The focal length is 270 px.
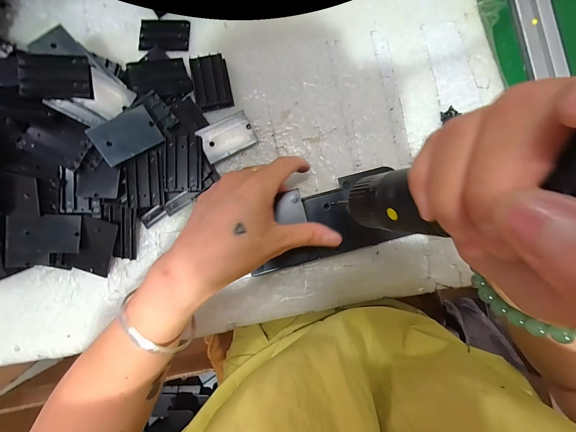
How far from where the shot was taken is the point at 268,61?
0.30 metres

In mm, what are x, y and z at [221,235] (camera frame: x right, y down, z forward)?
(-45, 13, 183)

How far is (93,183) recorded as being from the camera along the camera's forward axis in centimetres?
25.9

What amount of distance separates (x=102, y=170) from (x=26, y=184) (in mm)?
65

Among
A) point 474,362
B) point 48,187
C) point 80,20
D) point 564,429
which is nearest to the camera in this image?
point 564,429

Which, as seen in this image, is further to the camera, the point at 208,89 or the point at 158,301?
the point at 208,89

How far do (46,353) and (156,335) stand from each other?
0.19m

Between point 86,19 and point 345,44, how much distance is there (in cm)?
28.7

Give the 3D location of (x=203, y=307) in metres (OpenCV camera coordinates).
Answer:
(-0.083, 0.089, 0.264)

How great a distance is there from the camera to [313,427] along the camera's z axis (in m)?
0.14

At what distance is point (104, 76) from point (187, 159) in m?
0.11

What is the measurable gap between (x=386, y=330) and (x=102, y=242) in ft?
0.94

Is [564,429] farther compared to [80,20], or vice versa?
[80,20]

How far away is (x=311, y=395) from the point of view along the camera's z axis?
0.528ft

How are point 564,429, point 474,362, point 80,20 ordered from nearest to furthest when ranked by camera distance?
point 564,429 → point 474,362 → point 80,20

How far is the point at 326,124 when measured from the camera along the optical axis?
11.42 inches

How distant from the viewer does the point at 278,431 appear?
0.462ft

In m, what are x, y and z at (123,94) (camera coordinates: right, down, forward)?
(-0.158, -0.117, 0.258)

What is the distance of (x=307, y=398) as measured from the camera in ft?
0.52

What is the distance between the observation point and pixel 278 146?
289 mm

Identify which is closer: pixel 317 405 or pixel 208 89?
pixel 317 405

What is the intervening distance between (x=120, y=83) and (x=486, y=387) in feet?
1.24

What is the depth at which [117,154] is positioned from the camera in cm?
25.3
